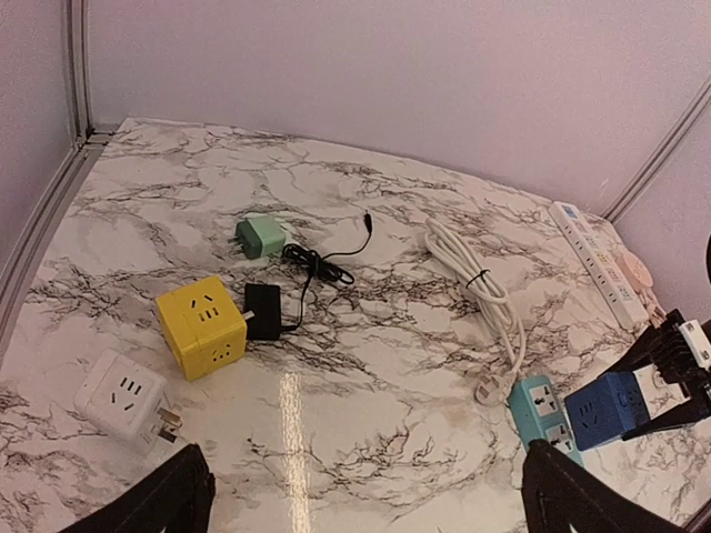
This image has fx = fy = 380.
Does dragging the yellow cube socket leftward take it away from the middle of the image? yes
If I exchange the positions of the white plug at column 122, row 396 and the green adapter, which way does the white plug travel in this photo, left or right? right
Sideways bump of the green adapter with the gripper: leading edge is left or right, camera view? left
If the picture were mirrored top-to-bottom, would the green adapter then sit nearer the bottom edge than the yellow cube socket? yes
